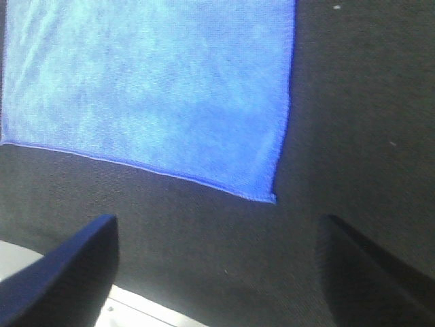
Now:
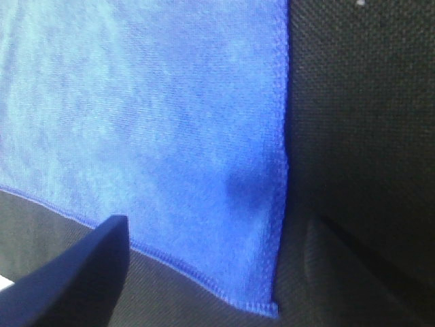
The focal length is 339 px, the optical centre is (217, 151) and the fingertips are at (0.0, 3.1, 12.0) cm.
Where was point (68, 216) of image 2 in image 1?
[98, 158]
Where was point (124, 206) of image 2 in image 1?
[156, 144]
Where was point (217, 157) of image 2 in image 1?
[241, 99]
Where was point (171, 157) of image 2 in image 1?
[206, 101]
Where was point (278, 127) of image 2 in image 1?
[284, 78]
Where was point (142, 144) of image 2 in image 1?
[181, 93]
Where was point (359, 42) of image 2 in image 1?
[334, 29]
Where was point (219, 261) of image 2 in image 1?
[234, 172]
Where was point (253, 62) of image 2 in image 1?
[270, 38]
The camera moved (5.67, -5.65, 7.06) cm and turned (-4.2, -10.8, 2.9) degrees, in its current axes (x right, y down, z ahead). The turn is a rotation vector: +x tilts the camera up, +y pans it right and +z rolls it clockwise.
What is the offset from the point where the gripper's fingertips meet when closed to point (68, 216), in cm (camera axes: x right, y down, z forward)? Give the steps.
Same point in image 1: (98, 158)
Lens distortion: small
Corrected for the turn = (98, 158) rotated by (4.2, 10.8, -2.9) degrees = (166, 137)
Shift in x = 166 − 68 = 98 px
Pixels from centre = 166 − 217 = -51 px
Depth = (focal length × move right − pixels from centre × move ahead) / shift = (339 × 5.67 − (-51) × 7.06) / 98 = (1922.13 − (-360.06)) / 98 = 2282.19 / 98 = 23.3 cm
Right of the camera = (x − centre x) × depth / focal length = (68 − 217) × 23.3 / 339 = -10.2 cm
Down from the camera = (y − centre y) × depth / focal length = (216 − 151) × 23.3 / 339 = 4.5 cm
From the fingertips = (right, down, depth) − fingertips = (-10.2, 4.5, 23.3) − (0.0, 3.1, 12.0) = (-10.2, 1.4, 11.3) cm
Between the fingers? no
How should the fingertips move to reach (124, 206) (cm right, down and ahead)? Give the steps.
Same point in image 1: (156, 144)
Lens distortion: small
Corrected for the turn = (156, 144) rotated by (4.2, 10.8, -2.9) degrees = (220, 121)
Shift in x = 220 − 124 = 96 px
Pixels from centre = 220 − 217 = 3 px
Depth = (focal length × move right − pixels from centre × move ahead) / shift = (339 × 5.67 − 3 × 7.06) / 96 = (1922.13 − 21.18) / 96 = 1900.95 / 96 = 19.8 cm
Right of the camera = (x − centre x) × depth / focal length = (124 − 217) × 19.8 / 339 = -5.4 cm
Down from the camera = (y − centre y) × depth / focal length = (206 − 151) × 19.8 / 339 = 3.2 cm
From the fingertips = (right, down, depth) − fingertips = (-5.4, 3.2, 19.8) − (0.0, 3.1, 12.0) = (-5.4, 0.1, 7.8) cm
Between the fingers? no
